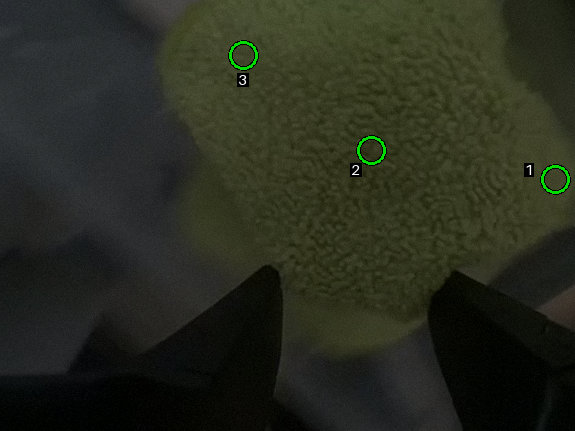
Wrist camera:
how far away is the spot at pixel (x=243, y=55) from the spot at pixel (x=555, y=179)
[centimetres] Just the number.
7.1

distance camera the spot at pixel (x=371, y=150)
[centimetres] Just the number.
9.2

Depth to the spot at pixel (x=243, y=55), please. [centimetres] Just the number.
9.2

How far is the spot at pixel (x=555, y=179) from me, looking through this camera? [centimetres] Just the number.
9.3

